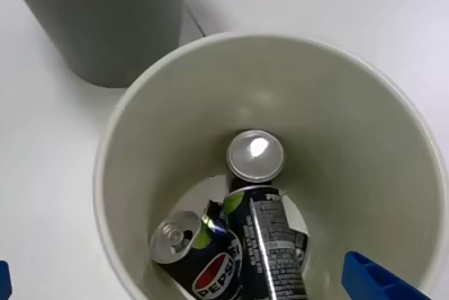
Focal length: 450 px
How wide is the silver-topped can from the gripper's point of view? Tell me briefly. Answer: 50 mm or so.
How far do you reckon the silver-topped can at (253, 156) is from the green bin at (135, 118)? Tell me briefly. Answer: About 129 mm apart.
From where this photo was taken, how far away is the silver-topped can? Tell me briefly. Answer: It's about 390 mm away.
